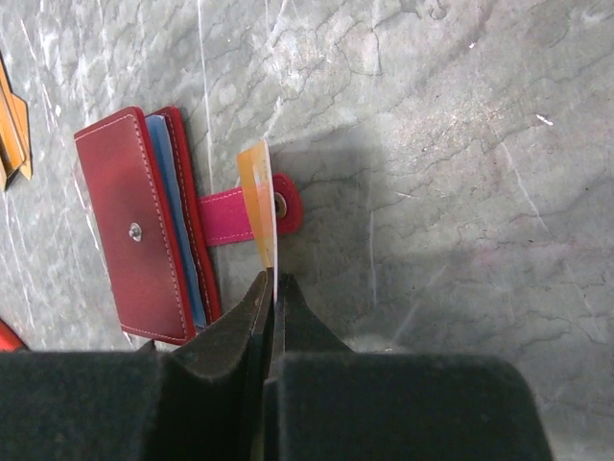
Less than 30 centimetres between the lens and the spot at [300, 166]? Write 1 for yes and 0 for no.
1

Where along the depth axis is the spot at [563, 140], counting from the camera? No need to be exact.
10 centimetres

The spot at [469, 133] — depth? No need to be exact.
11 centimetres

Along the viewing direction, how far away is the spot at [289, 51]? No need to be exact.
13 centimetres

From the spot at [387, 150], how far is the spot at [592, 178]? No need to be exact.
5 centimetres

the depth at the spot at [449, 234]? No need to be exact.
12 centimetres

